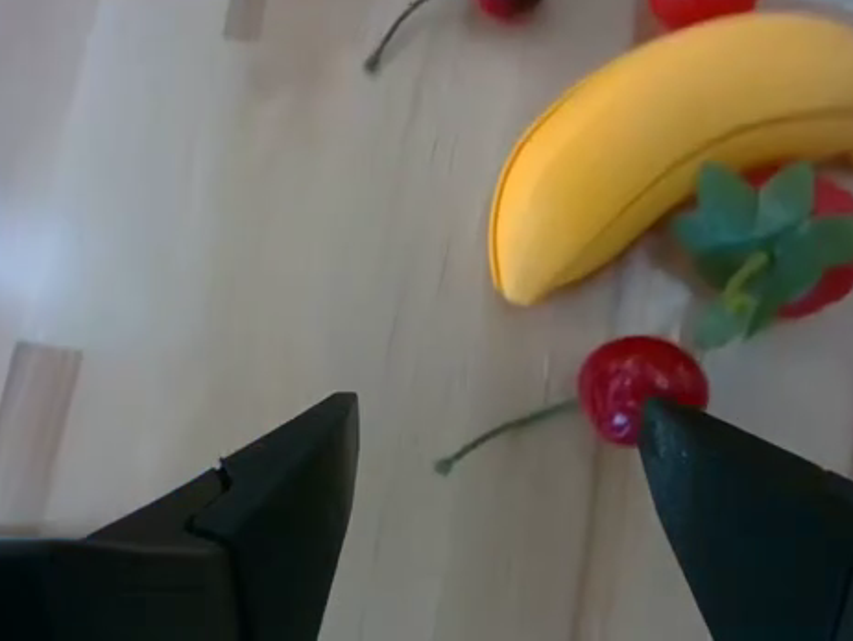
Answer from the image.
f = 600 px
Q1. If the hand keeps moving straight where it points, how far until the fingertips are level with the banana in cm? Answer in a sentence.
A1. Measured along the approach axis, the fingertips are short of the banana by 2.8 cm.

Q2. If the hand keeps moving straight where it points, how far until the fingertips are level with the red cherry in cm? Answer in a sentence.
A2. Measured along the approach axis, the fingertips are short of the red cherry by 1.5 cm.

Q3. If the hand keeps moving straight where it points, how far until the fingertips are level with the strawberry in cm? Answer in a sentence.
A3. Measured along the approach axis, the fingertips are short of the strawberry by 1.8 cm.

